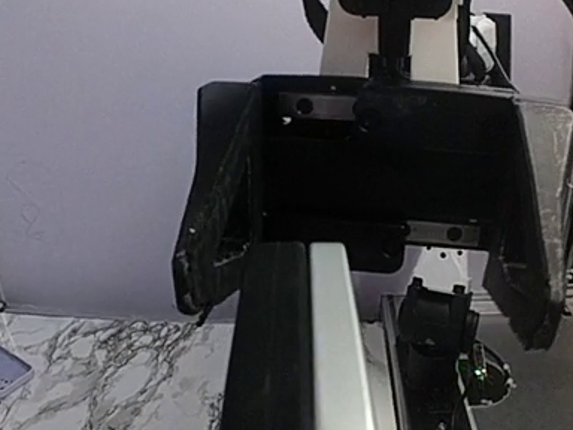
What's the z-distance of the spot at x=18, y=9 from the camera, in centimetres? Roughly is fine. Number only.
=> 67
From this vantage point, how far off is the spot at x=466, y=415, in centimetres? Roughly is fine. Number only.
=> 52
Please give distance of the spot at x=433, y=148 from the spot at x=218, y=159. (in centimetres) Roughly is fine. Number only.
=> 8
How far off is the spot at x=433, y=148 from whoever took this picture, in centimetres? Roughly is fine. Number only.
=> 17
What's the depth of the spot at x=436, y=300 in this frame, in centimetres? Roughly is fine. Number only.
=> 51
